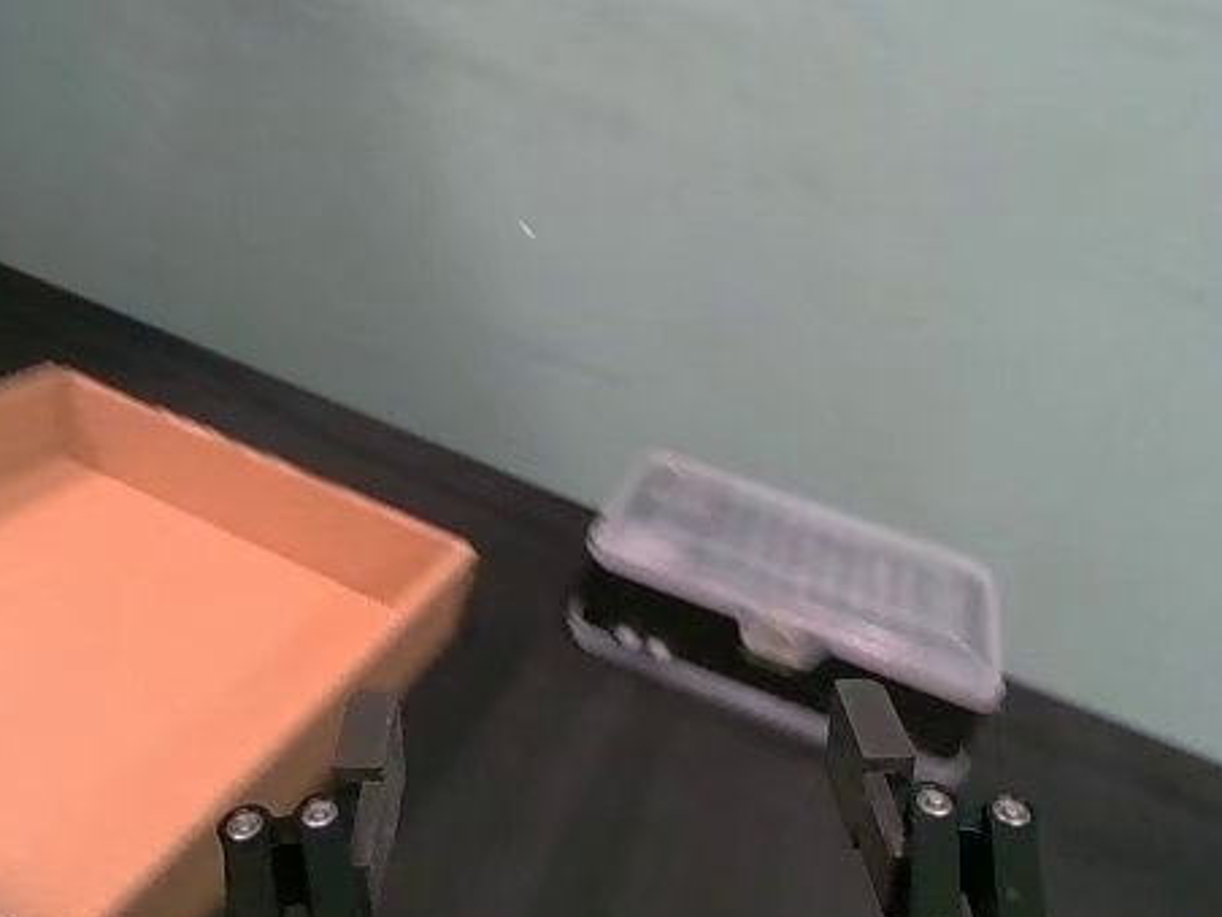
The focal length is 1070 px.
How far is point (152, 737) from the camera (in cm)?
33.0
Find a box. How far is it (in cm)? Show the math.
Location: (728, 588)
Edges: (589, 541), (1001, 689)
Size in pixels = sqrt((1001 - 589)^2 + (689 - 541)^2) = 438 px
True size ≈ 15.5 cm
Depth = focal length * true size / size in pixels = 1070 * 15.5 / 438 = 37.9 cm
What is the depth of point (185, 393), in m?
0.533
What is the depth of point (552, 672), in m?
0.404
